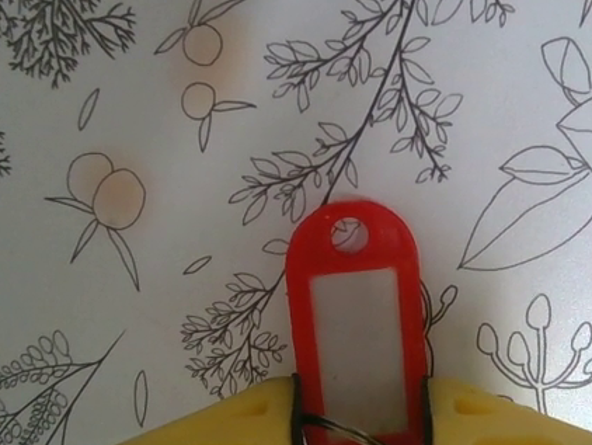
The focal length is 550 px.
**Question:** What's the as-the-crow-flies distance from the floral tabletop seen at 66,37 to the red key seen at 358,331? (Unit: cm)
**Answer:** 7.0

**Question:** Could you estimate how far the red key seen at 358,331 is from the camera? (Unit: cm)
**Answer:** 9.1

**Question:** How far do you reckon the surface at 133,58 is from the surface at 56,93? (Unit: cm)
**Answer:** 1.5

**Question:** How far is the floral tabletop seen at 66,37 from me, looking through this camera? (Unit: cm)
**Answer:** 9.5

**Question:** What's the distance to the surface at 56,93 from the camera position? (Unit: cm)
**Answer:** 9.7

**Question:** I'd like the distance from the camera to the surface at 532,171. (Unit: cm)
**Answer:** 8.4

